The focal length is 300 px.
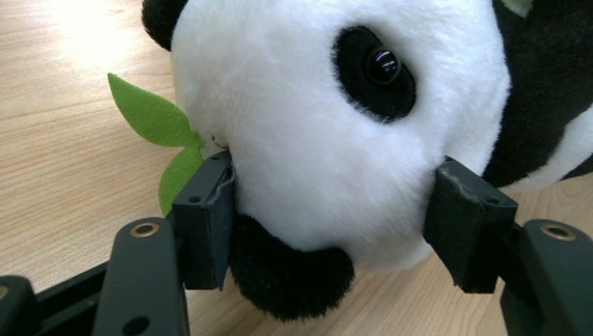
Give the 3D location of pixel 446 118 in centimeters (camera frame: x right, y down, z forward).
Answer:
(3.9, -1.3, 7.9)

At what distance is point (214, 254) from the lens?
0.229 ft

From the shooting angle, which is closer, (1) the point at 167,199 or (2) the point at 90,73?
(1) the point at 167,199

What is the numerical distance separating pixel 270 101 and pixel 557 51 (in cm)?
8.8

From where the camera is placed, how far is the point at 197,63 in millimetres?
91

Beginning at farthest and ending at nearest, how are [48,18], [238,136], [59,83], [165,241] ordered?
[48,18] → [59,83] → [238,136] → [165,241]

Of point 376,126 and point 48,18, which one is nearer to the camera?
point 376,126

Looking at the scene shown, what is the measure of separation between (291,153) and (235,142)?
0.73 inches

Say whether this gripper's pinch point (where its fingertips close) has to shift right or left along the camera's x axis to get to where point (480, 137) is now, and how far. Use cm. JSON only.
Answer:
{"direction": "right", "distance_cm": 4.3}

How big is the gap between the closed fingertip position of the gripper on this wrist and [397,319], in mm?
81

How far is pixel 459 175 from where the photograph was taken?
0.245 ft

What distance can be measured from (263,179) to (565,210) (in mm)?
251

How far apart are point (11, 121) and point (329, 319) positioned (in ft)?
0.545

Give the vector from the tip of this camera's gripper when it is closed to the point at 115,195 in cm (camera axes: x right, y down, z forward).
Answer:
(-8.9, 1.0, 2.0)

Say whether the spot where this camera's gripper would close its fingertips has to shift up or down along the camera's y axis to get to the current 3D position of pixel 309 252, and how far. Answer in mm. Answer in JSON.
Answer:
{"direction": "down", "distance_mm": 21}

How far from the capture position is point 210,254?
0.068 m

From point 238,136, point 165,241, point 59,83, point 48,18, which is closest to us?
point 165,241

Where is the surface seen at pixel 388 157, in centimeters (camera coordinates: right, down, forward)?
(2.3, -0.3, 7.7)

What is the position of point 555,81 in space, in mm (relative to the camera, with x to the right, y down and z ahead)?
(80, -27, 93)

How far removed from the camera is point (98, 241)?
11.9cm

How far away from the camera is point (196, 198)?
7.0 cm

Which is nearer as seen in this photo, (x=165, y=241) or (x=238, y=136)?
(x=165, y=241)

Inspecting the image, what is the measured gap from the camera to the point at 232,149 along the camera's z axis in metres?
0.086

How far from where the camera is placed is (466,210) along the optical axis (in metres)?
0.066

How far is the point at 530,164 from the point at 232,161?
9.3cm

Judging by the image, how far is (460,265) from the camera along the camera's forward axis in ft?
0.224

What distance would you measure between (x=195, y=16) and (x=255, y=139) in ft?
0.144
